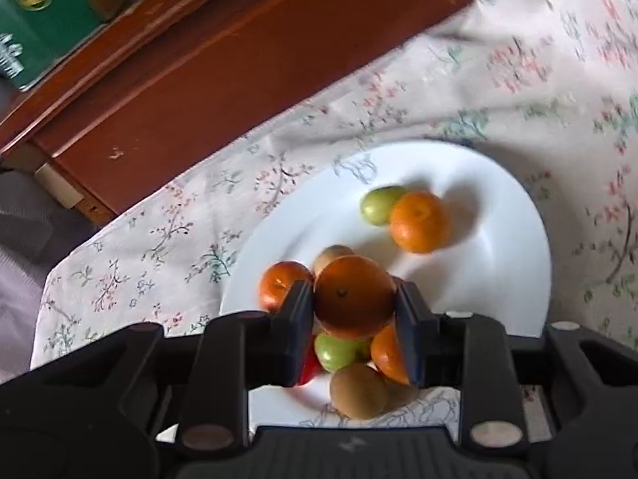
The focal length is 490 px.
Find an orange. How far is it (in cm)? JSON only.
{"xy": [421, 226], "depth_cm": 25.5}
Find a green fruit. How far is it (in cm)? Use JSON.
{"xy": [377, 202], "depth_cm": 28.7}
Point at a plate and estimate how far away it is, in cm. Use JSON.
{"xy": [494, 268], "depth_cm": 24.2}
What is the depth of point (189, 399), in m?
0.065
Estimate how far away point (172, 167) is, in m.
0.428
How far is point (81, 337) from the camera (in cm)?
38.4
